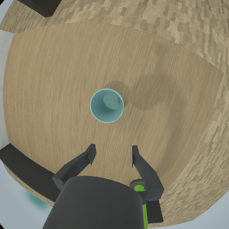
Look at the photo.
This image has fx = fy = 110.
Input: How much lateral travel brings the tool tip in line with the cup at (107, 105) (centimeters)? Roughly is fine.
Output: 4 left
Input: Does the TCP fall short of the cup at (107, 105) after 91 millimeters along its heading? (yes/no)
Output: yes
